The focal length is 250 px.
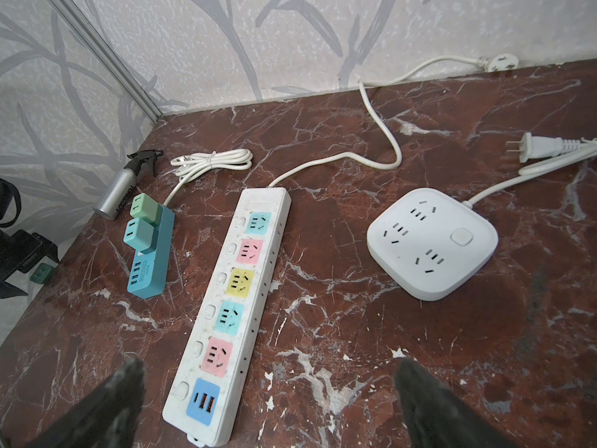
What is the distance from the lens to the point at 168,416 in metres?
0.262

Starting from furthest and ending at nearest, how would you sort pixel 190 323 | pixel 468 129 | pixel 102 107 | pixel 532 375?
pixel 102 107 > pixel 468 129 > pixel 190 323 > pixel 532 375

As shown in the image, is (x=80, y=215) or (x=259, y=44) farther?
(x=80, y=215)

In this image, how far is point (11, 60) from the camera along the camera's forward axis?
470mm

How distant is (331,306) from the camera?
1.001 ft

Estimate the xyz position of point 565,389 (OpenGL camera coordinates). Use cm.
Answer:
(20.6, -12.2, -22.6)

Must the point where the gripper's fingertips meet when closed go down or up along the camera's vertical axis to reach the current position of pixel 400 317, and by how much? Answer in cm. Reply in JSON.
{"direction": "down", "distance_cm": 4.1}

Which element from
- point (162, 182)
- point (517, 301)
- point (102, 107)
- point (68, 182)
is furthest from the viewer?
point (102, 107)

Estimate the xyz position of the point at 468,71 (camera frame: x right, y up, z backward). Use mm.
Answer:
(259, 222, -432)

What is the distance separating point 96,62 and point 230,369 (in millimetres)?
799

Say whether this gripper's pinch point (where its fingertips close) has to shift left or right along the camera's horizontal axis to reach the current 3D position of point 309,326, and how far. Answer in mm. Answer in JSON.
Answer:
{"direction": "right", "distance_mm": 24}

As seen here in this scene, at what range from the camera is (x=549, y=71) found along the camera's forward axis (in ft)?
1.248

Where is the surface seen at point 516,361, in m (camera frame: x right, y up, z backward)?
(0.183, -0.110, -0.241)

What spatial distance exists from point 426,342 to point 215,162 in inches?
16.39

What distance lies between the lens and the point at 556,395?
22.5cm

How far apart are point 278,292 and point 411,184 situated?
8.64 inches

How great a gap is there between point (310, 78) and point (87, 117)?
590mm

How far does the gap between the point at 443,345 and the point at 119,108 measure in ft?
2.913

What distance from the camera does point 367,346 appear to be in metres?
0.275

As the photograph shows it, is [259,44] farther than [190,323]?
Yes

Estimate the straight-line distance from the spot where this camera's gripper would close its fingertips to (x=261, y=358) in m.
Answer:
0.229

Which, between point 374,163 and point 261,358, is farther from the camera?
point 374,163

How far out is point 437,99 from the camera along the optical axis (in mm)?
415

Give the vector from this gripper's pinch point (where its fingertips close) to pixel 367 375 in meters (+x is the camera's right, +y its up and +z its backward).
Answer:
(0.080, -0.091, -0.169)

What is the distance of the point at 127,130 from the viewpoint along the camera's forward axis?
0.704 metres

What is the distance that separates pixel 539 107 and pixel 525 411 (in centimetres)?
32.8

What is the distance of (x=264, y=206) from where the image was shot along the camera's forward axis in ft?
1.223
